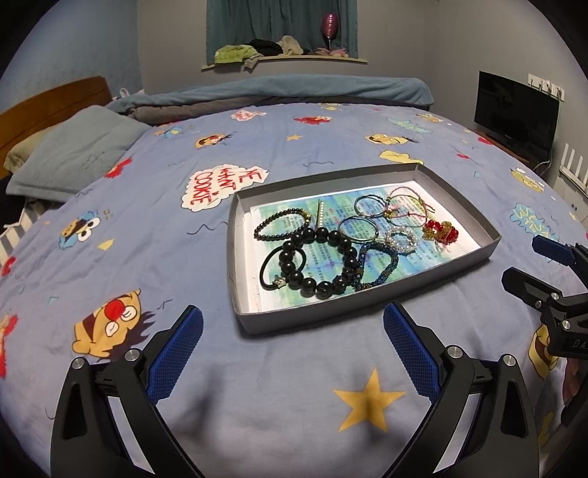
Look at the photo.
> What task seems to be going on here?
Grippers seem to be handling or sorting pieces of jewellery in a shallow container on a bed.
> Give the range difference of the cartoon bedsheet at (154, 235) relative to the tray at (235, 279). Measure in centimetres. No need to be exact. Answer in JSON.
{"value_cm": 8}
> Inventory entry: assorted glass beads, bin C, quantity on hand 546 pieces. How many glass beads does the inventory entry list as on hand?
The entry lists 546 pieces on hand.
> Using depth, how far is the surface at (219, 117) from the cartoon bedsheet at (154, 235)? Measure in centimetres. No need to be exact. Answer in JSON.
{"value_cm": 73}
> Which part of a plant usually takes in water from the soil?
The roots
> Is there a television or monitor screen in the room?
Yes, there is a dark screen on the right side of the room.
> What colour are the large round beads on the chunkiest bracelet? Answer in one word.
Black
